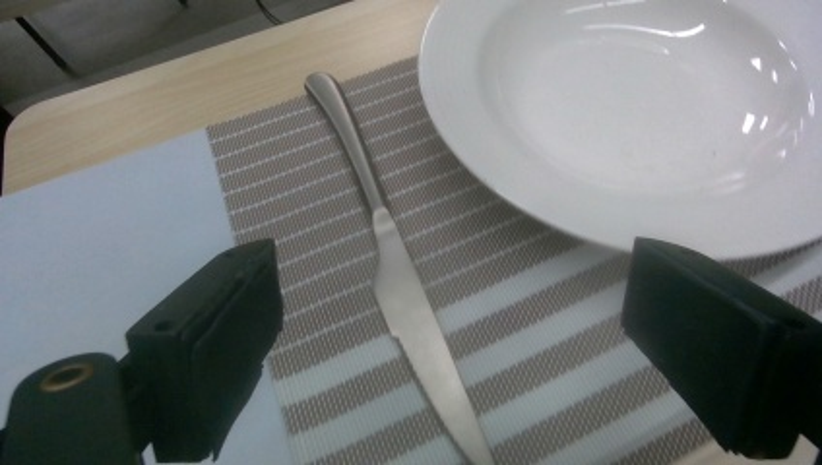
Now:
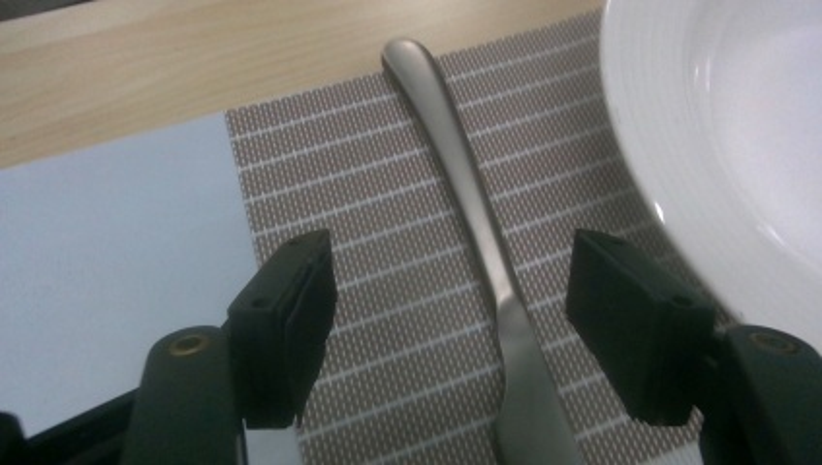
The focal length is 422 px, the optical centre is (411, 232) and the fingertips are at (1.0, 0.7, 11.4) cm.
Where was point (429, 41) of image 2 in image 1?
[340, 74]
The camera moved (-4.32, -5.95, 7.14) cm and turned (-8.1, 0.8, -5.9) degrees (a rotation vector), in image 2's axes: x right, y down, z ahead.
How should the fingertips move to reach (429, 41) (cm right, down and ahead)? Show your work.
In image 1: (340, 74)
Lens distortion: small
Without the rotation = (340, 74) rotated by (8.1, -0.8, 5.9) degrees = (350, -6)
Shift in x = 350 - 429 = -79 px
Pixels from centre = 350 - 411 = -61 px
Depth = (focal length · move right - pixels from centre · move ahead) / shift = (422 · (-4.32) - (-61) · 7.14) / (-79) = (-1823.04 - (-435.54)) / (-79) = -1387.5 / (-79) = 17.6 cm
Right of the camera = (x - centre x) · depth / focal length = (429 - 411) · 17.6 / 422 = 0.8 cm
Down from the camera = (y - centre y) · depth / focal length = (41 - 232) · 17.6 / 422 = -8.0 cm
From the fingertips = (right, down, depth) - fingertips = (0.8, -8.0, 17.6) - (1.0, 0.7, 11.4) = (-0.2, -8.7, 6.2) cm
Between the fingers? no
